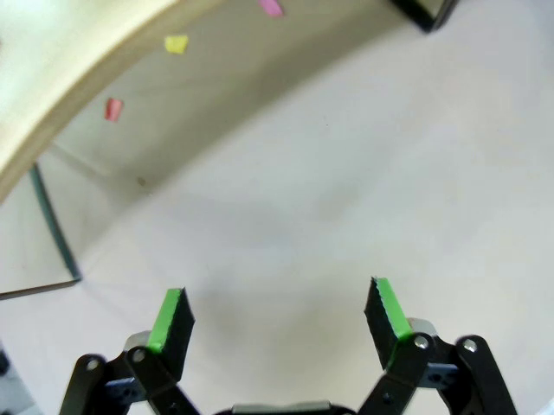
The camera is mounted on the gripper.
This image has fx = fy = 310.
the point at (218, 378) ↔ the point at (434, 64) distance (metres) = 0.32
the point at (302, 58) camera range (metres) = 0.24
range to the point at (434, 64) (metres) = 0.23
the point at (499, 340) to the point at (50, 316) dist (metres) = 0.43
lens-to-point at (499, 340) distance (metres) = 0.21
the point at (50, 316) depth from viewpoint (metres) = 0.26
